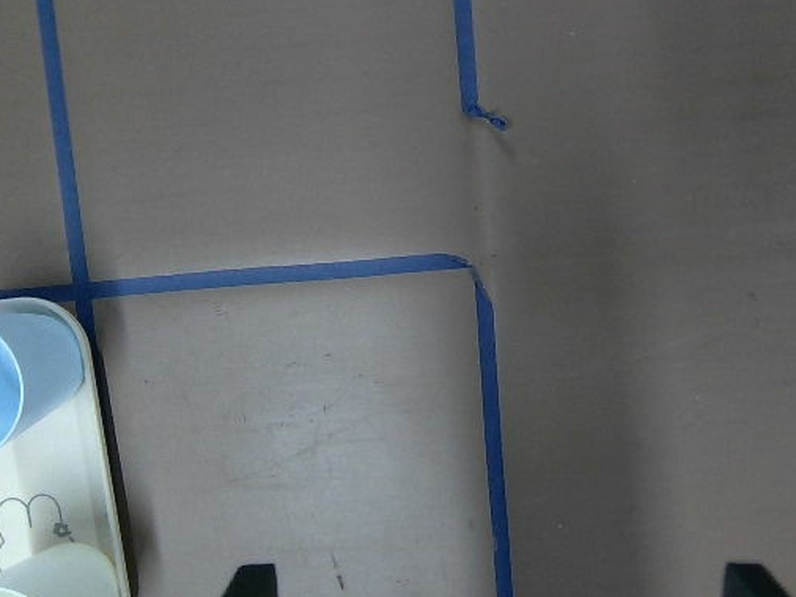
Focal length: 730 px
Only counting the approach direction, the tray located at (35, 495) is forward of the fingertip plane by 11 in.
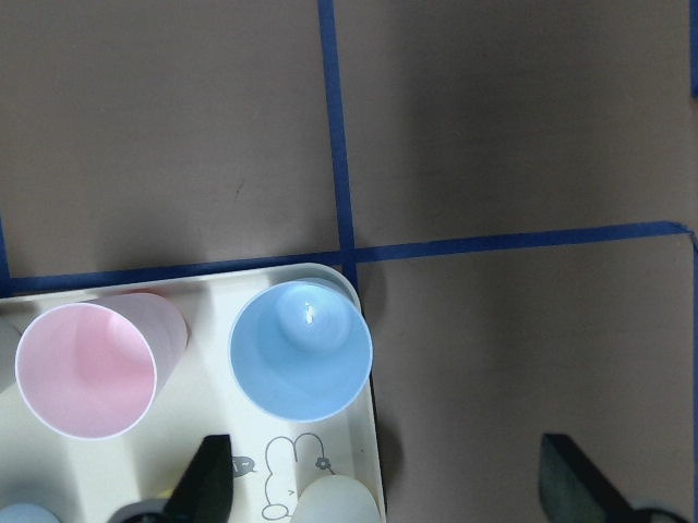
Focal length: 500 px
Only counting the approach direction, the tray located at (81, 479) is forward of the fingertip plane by 7 in.
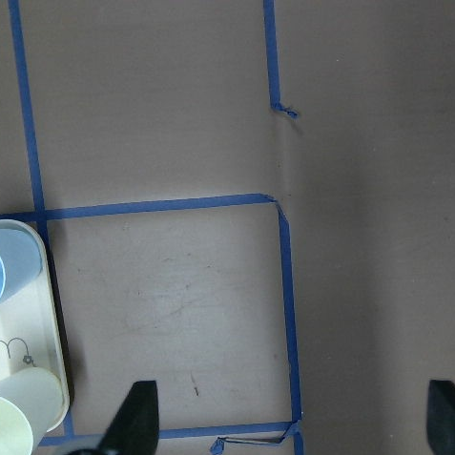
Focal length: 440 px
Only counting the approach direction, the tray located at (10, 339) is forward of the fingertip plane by 11 in.
